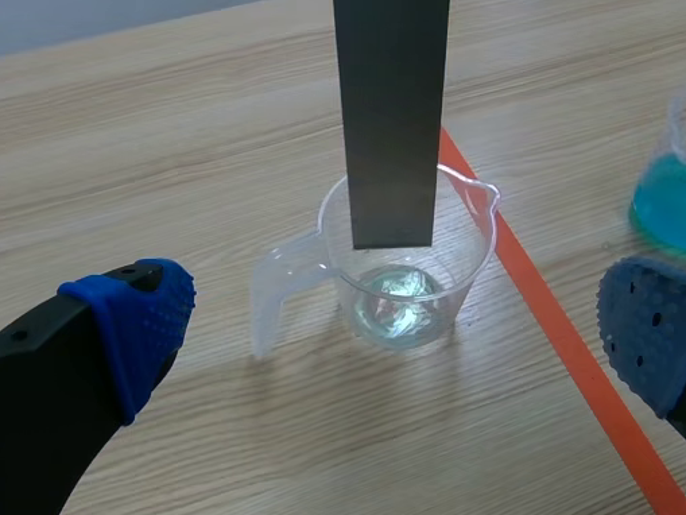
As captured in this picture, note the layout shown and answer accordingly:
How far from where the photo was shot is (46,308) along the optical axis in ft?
0.272

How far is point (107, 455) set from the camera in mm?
303

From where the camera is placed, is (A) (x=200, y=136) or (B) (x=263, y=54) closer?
(A) (x=200, y=136)

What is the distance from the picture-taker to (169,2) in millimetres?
1071

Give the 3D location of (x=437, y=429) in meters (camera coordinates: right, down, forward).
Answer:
(0.054, 0.099, 0.303)

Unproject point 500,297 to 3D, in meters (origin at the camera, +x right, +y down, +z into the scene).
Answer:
(0.105, 0.026, 0.350)

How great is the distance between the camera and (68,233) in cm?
39.5

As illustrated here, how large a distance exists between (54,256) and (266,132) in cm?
18.8

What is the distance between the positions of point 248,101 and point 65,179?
16.4cm

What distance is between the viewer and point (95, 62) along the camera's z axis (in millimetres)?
511

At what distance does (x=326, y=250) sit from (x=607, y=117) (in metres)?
0.307

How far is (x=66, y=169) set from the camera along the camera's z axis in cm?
43.3

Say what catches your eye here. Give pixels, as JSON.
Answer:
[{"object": "little clear liquid", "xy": [394, 304]}]

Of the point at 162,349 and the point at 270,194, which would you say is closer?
the point at 162,349

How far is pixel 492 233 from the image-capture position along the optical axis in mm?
268

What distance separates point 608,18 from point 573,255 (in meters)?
0.307

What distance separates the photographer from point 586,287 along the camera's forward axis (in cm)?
35.0
